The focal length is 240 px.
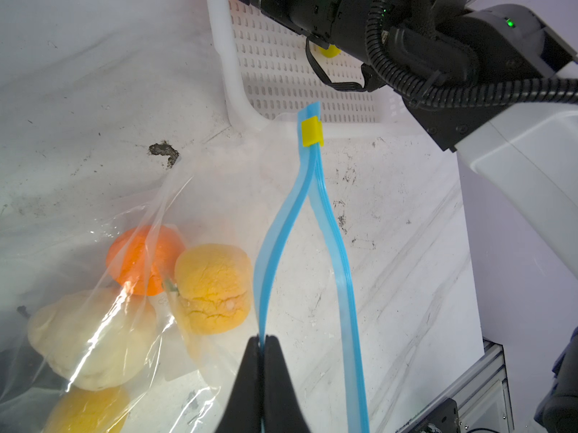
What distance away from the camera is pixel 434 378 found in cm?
47.4

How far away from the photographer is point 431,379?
469mm

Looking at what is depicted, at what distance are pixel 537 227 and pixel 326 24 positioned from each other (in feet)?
0.645

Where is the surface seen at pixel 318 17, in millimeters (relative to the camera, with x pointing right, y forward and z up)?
(23, 202, 153)

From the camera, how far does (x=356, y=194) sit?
0.392 metres

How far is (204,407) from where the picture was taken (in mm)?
254

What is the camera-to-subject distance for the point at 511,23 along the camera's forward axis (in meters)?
0.148

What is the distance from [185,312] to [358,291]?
0.286m

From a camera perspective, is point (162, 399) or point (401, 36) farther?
point (162, 399)

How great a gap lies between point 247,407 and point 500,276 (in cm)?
71.3

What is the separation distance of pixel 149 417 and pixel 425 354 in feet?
1.462

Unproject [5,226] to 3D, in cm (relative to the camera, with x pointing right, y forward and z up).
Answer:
(-23.2, 17.6, -0.8)

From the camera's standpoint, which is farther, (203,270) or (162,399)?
(162,399)

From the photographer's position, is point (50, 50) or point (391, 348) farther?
point (391, 348)

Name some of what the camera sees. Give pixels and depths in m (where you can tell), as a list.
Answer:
- table [393, 224]: 0.435 m
- zipper [275, 240]
- zip-top bag [156, 210]

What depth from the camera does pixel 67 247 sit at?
0.197m

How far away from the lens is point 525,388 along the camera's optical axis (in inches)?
23.58

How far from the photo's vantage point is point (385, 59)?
168mm
